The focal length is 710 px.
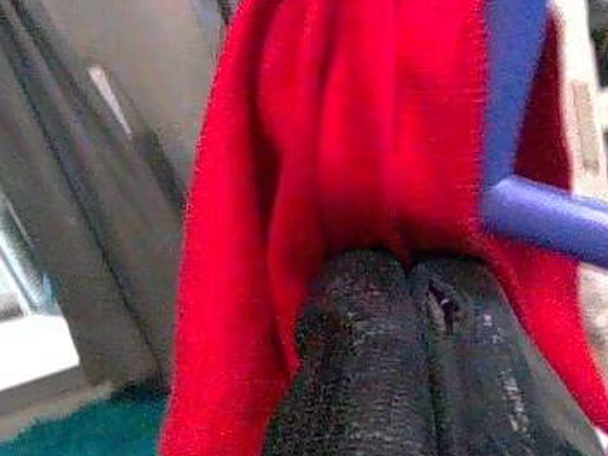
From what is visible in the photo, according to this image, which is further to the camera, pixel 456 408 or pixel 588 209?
pixel 588 209

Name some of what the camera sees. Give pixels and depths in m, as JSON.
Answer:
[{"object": "red cloth", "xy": [310, 130], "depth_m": 0.090}]

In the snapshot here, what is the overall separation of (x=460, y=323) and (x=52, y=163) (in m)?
1.197

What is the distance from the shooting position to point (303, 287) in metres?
0.092

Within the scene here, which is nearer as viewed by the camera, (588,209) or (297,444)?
(297,444)

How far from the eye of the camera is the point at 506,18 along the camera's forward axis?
0.085 meters

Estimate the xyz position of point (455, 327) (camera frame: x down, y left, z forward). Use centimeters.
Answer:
(1.0, -1.6, 7.1)

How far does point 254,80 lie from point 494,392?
0.184 ft

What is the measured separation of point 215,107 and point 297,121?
0.62 inches

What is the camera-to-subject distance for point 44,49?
3.724ft

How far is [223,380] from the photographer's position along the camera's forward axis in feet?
0.325

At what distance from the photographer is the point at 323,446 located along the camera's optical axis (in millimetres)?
60

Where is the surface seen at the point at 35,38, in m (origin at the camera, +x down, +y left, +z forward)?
(-0.297, 0.422, 1.130)

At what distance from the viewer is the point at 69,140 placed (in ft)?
3.803

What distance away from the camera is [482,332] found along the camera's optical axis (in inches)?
2.75

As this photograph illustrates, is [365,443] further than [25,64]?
No

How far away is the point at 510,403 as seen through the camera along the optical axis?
62mm
